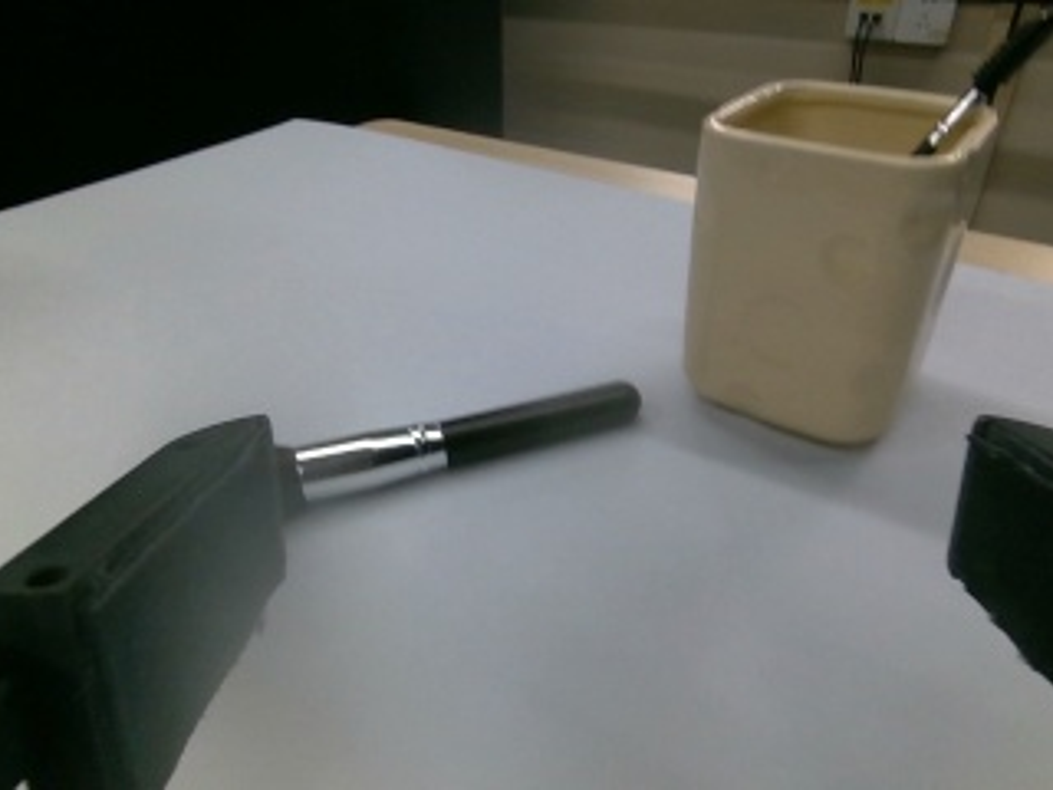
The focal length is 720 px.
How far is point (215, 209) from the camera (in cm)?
49.1
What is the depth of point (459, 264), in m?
0.402
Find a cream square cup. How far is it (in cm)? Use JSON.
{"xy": [830, 215], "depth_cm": 21.5}
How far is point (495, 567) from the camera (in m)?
0.225
